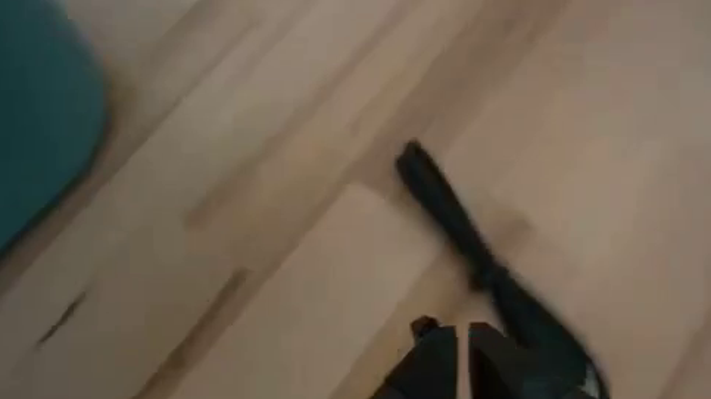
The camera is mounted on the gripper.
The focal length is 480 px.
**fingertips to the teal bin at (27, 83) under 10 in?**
yes

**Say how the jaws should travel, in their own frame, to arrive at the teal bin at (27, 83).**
5.9 in to the left, then 2.3 in up, then 3.2 in forward

